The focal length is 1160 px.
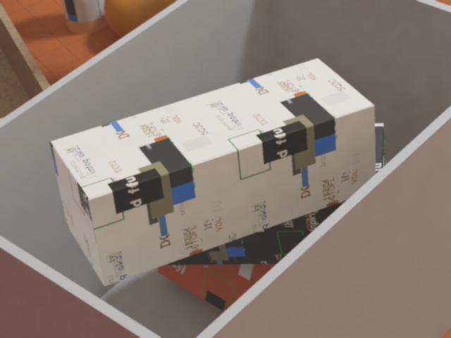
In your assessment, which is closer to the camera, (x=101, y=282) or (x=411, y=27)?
(x=411, y=27)

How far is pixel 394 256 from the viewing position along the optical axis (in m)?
0.796

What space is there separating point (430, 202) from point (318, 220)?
3.29 inches

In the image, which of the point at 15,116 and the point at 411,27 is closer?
the point at 15,116

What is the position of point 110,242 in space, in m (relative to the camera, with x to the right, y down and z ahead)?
(-0.074, 0.047, 0.747)

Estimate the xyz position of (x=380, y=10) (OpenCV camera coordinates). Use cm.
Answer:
(12.4, -12.6, 92.5)

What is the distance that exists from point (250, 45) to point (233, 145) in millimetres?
271

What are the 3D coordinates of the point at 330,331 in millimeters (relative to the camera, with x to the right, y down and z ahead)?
(69, 107, 764)

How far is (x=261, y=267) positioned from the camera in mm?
909

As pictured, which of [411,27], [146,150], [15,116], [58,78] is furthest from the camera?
[58,78]

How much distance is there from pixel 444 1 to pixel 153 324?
0.545m

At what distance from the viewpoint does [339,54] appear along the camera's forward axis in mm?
988

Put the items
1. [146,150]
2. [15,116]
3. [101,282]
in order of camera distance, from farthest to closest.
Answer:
1. [101,282]
2. [15,116]
3. [146,150]

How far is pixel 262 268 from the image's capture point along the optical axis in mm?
908

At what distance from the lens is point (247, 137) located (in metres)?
0.766

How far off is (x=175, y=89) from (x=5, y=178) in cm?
17.9

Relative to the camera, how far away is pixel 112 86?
89.6cm

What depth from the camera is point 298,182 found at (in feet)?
2.594

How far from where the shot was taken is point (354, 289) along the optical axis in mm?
768

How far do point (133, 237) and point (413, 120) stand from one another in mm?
319

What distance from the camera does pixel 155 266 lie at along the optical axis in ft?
2.534

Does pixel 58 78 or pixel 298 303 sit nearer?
pixel 298 303

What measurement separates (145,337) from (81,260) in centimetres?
30.0
